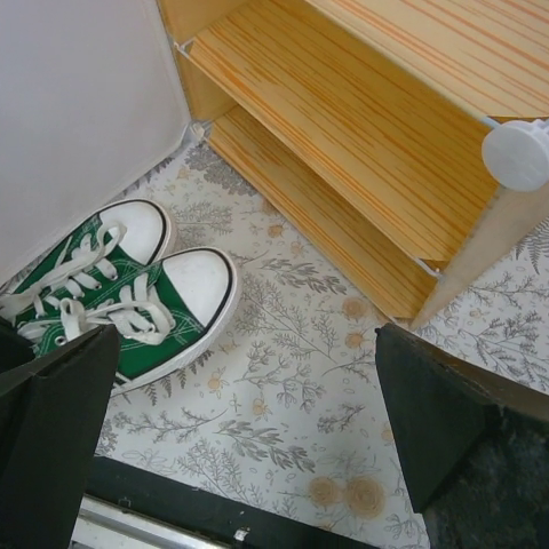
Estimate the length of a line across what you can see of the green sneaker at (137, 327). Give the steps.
Actual size ≈ 9.1 cm
Edges: (119, 279), (157, 378)
Apparent size = √((157 - 119)² + (378 - 279)²) = 106 px
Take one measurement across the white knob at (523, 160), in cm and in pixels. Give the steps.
Actual size ≈ 3.5 cm
Edges: (513, 120), (531, 189)
Apparent size = √((531 - 513)² + (189 - 120)²) = 71 px
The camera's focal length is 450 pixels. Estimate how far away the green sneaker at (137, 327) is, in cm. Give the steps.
Distance from the camera = focal length · actual size / apparent size = 450 · 9.1 / 106 = 38.6 cm
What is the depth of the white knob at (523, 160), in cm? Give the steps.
Distance from the camera = focal length · actual size / apparent size = 450 · 3.5 / 71 = 22.2 cm
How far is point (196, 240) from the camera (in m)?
0.589
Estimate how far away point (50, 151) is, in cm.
49.4
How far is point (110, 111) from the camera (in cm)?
51.6
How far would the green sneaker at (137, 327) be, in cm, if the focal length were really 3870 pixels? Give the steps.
Distance from the camera = focal length · actual size / apparent size = 3870 · 9.1 / 106 = 332.2 cm
